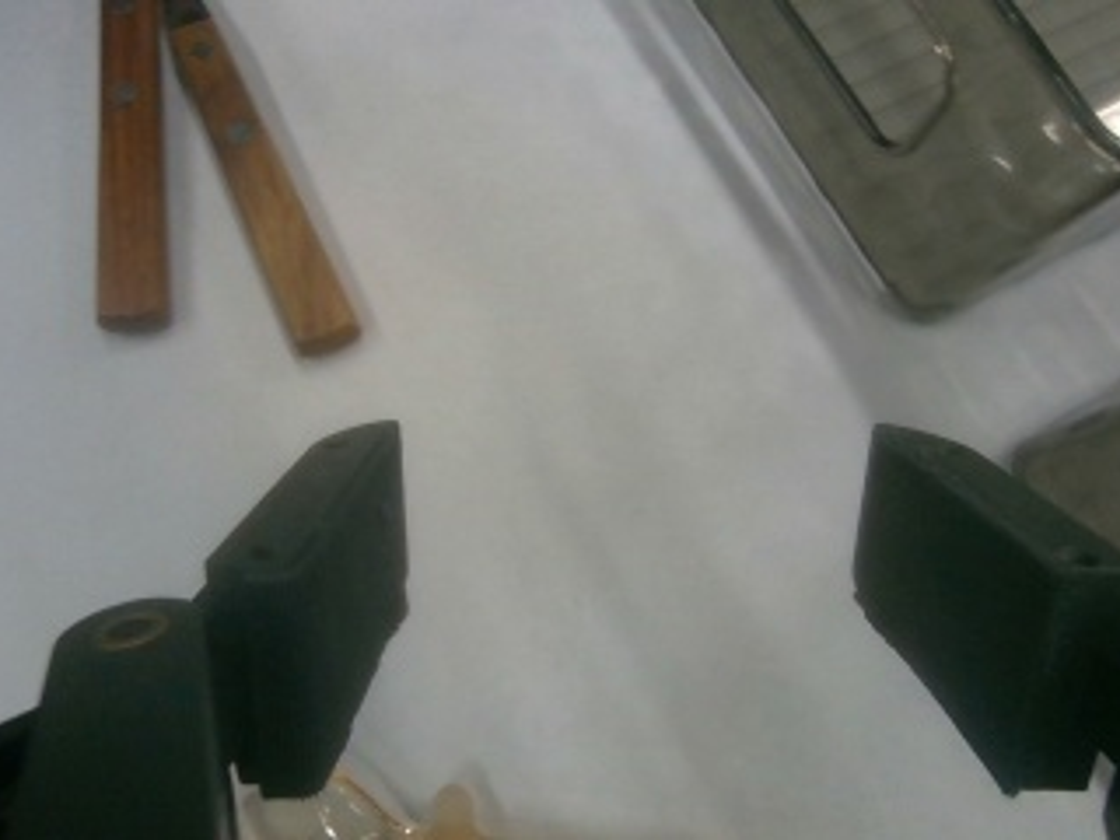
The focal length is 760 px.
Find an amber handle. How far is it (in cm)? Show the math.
Location: (134, 306)
Edges: (99, 164), (162, 164)
Span in pixels = 162 - 99 = 63 px
True span ≈ 1.5 cm
Distance = focal length · true span / span in pixels = 760 · 1.5 / 63 = 18.1 cm
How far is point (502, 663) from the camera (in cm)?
17.3
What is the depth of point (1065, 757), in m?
0.070
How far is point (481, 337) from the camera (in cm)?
19.3
